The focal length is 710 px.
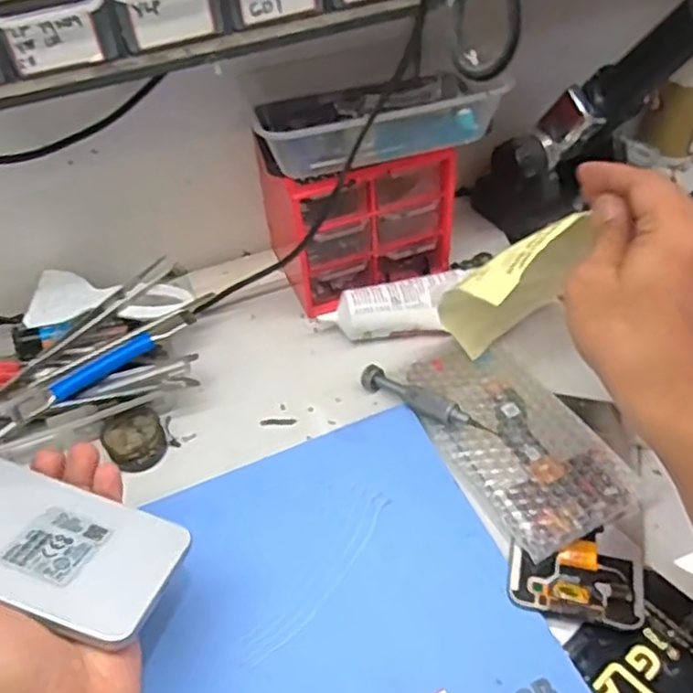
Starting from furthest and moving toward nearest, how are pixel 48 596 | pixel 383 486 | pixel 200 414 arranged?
pixel 200 414, pixel 383 486, pixel 48 596

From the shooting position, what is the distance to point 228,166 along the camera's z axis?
572mm

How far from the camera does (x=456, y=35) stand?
9.00 inches

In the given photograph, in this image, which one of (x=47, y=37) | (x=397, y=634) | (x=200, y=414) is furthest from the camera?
(x=200, y=414)

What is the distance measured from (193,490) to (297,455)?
0.229 feet

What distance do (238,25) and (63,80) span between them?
9.4cm

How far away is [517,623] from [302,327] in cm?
27.0

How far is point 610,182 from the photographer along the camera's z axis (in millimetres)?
401

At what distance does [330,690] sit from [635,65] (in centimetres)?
43.3

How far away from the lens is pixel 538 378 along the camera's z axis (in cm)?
50.8

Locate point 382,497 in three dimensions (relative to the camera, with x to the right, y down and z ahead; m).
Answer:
(0.023, 0.094, 0.445)

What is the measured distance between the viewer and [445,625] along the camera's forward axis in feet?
1.28

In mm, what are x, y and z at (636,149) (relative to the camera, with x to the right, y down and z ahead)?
(265, -180, 652)

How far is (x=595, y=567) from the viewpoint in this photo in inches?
16.02

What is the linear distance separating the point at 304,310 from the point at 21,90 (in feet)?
0.88

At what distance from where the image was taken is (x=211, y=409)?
20.23 inches

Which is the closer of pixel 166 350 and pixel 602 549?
pixel 602 549

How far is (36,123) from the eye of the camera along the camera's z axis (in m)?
0.48

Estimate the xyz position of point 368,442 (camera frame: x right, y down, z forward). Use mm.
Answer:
(15, 64, 471)

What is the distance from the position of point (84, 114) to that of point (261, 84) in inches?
4.88

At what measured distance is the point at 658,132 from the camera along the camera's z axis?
0.67m

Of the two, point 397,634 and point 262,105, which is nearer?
point 397,634

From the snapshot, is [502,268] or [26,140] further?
[26,140]
